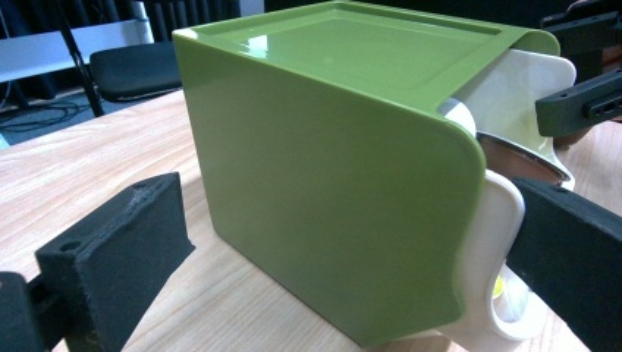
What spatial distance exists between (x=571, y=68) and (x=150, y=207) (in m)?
0.203

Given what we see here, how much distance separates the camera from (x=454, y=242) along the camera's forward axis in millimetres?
91

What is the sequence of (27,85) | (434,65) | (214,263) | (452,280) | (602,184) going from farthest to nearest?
(27,85), (602,184), (214,263), (434,65), (452,280)

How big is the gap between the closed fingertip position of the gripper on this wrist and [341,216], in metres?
0.011

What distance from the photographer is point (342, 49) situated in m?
0.142

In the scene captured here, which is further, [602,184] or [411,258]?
[602,184]

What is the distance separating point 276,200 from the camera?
0.475 feet

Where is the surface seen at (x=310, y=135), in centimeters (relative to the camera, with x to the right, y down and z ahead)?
(0.0, -1.4, 11.2)

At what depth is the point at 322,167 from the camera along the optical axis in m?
0.115

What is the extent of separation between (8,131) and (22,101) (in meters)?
0.205

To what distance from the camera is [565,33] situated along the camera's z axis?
214mm

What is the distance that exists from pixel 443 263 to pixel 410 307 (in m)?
0.030

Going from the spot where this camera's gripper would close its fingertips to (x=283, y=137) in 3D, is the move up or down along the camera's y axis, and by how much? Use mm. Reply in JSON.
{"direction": "up", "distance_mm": 22}

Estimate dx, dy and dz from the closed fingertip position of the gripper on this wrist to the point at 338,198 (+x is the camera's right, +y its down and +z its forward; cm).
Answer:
(0.0, 0.1, 0.3)

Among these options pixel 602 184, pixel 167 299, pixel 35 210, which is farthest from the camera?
pixel 602 184

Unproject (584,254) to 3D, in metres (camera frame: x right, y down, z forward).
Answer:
(0.052, 0.015, 0.060)

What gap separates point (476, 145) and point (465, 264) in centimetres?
4.1

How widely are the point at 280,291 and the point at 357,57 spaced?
0.131 meters

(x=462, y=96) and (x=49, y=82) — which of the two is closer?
(x=462, y=96)

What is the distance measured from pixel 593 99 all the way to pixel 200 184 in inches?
10.10

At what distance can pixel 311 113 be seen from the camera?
0.107 meters

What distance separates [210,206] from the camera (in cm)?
19.8

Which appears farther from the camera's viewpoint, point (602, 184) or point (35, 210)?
point (602, 184)

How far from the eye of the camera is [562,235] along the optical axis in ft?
0.211

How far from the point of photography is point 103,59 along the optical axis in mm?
983

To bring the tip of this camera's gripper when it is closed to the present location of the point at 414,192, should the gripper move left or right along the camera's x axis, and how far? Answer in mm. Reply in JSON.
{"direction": "right", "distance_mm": 21}

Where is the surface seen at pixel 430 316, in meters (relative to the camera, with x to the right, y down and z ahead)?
(0.043, 0.050, 0.114)
